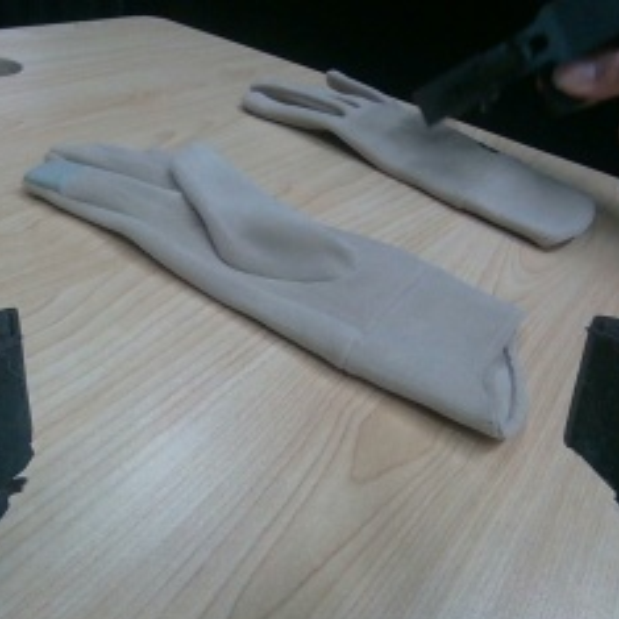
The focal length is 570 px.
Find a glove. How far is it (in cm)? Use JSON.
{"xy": [428, 156], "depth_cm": 36.3}
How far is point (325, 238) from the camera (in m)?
0.255
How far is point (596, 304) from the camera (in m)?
0.269
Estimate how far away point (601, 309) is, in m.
0.266
